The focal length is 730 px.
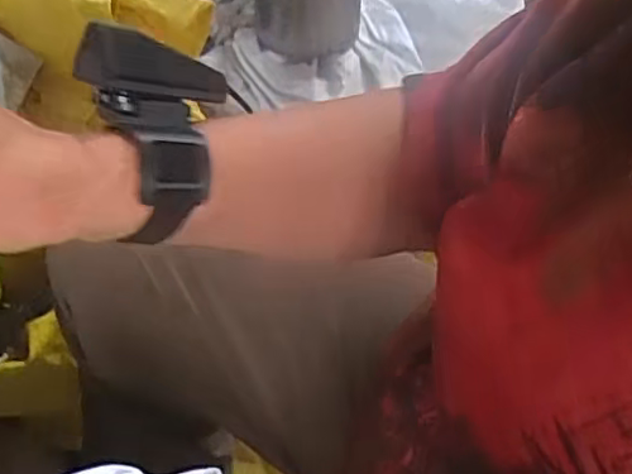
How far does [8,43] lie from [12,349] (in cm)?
29.2

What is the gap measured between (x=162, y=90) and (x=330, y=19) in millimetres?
605

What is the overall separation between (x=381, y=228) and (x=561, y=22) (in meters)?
0.159

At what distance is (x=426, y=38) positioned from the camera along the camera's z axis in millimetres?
1145

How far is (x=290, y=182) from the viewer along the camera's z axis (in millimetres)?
363

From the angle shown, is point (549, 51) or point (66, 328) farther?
point (66, 328)

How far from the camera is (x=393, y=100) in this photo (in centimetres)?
38.4

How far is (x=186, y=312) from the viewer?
1.616 ft

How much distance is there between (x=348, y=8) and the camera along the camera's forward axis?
895 mm

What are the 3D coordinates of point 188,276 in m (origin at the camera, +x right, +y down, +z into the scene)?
(-0.083, 0.025, 0.481)

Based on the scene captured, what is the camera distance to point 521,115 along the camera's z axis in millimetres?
255

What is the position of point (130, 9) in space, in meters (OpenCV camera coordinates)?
(-0.185, -0.227, 0.726)

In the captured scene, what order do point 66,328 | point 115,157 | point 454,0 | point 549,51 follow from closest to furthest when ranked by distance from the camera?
point 549,51
point 115,157
point 66,328
point 454,0

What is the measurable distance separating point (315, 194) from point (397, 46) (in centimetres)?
64.3

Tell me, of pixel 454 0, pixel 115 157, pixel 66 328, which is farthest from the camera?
pixel 454 0

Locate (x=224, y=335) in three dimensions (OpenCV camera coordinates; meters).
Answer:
(-0.061, 0.065, 0.493)

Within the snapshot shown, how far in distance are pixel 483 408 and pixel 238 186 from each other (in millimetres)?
159

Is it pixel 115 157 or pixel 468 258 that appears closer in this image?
pixel 468 258

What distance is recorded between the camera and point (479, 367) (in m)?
0.263

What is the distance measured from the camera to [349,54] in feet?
2.942

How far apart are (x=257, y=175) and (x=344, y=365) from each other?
0.649ft

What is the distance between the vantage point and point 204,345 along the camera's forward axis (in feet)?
1.633

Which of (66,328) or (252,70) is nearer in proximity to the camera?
(66,328)
